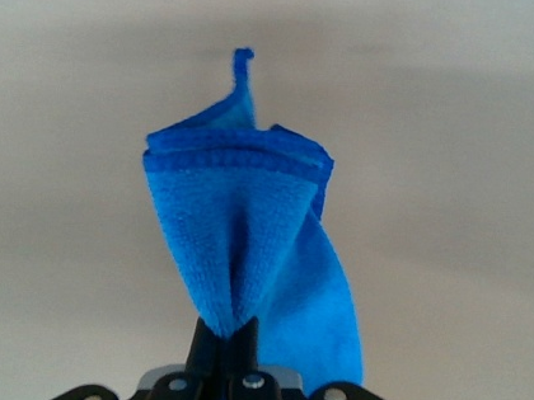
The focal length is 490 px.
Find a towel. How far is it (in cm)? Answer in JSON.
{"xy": [235, 187], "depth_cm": 14.8}
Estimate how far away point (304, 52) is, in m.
0.351
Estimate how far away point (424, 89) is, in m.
0.340
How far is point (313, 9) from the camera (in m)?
0.340
